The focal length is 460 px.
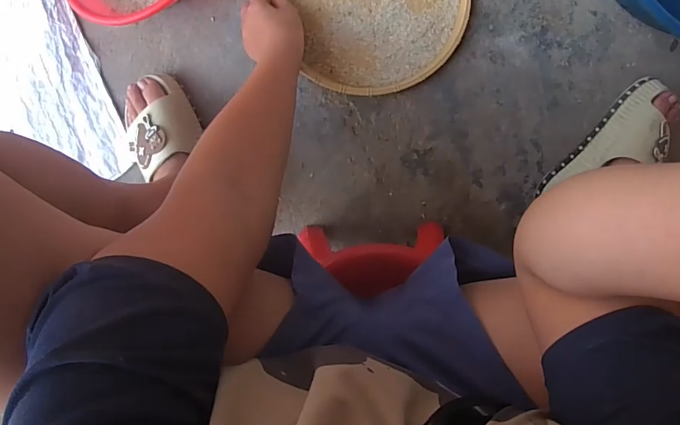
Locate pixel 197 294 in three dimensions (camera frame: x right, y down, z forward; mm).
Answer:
(-79, 47, 241)

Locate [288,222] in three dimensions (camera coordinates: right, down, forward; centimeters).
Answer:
(-7.1, 1.5, 62.7)

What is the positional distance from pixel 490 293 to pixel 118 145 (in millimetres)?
527

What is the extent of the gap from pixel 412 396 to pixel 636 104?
48.6cm

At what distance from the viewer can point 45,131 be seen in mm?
581

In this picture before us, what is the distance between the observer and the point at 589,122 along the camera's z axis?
579 mm

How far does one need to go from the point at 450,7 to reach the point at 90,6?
0.504m

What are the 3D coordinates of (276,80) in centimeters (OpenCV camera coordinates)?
(-6.3, -12.3, 42.1)

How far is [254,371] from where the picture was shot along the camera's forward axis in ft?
0.858

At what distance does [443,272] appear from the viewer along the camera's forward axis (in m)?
0.413

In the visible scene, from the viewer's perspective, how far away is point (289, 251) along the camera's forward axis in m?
0.445

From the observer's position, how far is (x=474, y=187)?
60.9 cm

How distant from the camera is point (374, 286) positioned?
477 millimetres

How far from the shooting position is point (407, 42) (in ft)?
1.816

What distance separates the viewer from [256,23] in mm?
491
